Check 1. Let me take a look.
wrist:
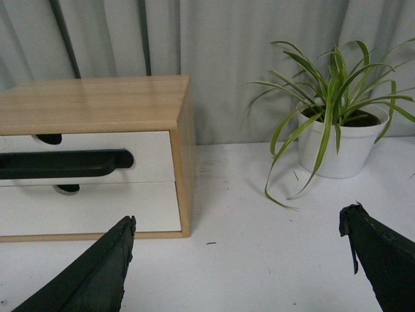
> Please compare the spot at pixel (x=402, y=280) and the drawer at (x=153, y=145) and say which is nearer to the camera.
spot at pixel (x=402, y=280)
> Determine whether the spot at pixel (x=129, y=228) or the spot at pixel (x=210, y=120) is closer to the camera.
spot at pixel (x=129, y=228)
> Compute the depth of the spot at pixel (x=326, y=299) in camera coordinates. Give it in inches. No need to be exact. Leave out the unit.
13
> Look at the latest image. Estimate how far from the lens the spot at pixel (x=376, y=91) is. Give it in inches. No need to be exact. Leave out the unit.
23
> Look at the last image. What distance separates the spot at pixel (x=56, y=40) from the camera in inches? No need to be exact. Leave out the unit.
22
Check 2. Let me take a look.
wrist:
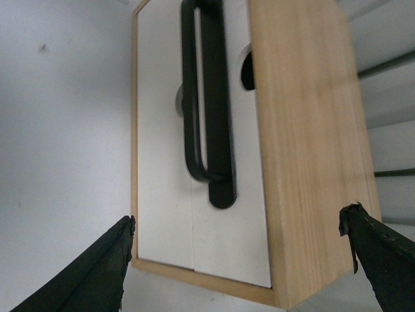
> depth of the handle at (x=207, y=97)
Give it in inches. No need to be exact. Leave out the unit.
8
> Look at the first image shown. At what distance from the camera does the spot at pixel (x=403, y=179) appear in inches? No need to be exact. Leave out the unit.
22
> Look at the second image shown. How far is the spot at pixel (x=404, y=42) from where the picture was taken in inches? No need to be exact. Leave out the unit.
15
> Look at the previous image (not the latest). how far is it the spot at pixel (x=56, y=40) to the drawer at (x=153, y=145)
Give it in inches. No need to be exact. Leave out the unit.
16
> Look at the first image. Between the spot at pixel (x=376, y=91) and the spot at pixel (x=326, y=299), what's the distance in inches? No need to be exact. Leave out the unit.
19
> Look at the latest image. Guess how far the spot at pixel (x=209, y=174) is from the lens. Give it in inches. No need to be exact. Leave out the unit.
8
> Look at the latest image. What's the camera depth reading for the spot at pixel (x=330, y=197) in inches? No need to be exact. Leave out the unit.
9
